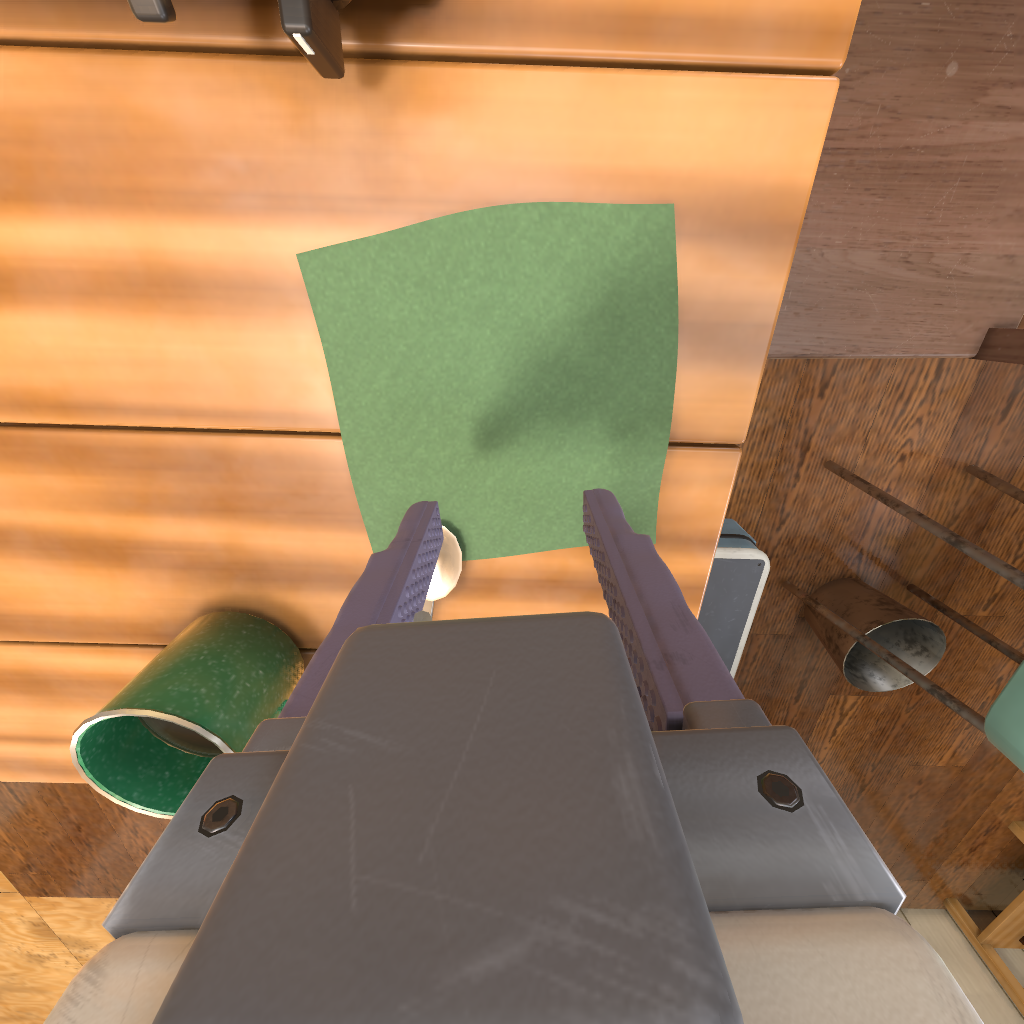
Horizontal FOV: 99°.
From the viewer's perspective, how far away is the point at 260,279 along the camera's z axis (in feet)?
0.66

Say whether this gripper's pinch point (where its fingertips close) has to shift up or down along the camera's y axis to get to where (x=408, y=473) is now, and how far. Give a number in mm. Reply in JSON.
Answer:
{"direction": "up", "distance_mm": 22}

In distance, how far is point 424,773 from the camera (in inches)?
1.32

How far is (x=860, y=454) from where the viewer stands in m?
1.04

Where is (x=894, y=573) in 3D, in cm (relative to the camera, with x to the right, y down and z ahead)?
(102.8, 16.5, 117.6)

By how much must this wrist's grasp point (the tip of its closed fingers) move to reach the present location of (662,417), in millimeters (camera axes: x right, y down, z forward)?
(77, -50, 55)

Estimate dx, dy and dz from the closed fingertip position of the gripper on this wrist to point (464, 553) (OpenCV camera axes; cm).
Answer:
(-2.8, 2.4, 9.2)

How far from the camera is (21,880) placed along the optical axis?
1849 mm

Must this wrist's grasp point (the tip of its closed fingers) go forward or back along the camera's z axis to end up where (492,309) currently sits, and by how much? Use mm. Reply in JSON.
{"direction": "forward", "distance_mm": 36}

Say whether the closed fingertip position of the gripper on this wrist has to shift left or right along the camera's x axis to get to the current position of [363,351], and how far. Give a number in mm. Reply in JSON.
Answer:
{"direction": "left", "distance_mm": 72}

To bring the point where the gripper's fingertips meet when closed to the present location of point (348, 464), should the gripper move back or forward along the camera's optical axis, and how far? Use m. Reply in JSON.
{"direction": "forward", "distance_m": 0.068}

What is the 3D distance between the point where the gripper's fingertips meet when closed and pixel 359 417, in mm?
109

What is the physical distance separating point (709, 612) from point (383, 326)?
95.1 cm

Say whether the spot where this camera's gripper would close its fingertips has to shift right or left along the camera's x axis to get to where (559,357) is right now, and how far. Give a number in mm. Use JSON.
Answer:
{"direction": "right", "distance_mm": 23}

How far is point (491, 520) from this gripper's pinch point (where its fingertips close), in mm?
83

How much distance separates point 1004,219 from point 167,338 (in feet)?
2.46

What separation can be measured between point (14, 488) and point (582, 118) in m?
0.35

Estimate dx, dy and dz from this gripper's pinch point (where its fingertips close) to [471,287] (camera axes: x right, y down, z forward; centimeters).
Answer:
(-1.8, -10.4, 3.2)

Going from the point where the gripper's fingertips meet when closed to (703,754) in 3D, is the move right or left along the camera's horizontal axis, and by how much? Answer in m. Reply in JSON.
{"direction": "right", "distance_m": 0.025}

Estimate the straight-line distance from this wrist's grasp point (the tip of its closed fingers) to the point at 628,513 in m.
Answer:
0.10
